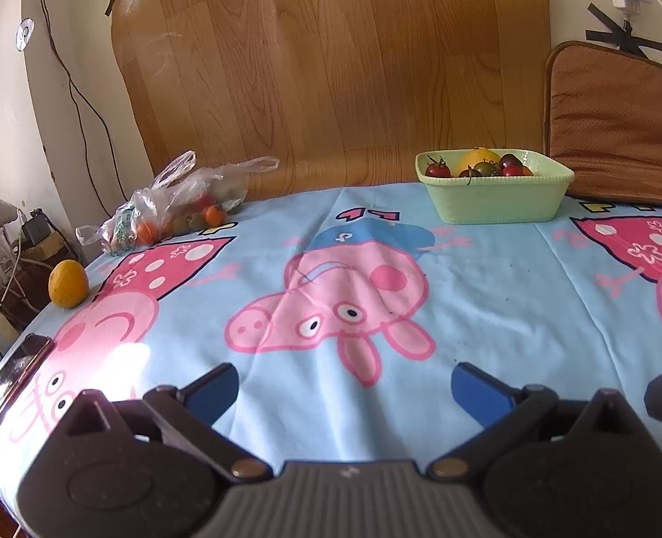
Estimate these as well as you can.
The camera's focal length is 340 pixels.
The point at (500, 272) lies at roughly 0.25 m from the camera.
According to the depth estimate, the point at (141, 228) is 0.46 m from the camera.
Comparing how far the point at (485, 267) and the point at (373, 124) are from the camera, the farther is the point at (373, 124).
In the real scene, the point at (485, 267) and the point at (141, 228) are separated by 0.46 m, point to point.
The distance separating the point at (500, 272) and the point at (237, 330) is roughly 0.21 m.
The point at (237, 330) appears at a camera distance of 0.25 m.
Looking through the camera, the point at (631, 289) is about 0.19 m away.
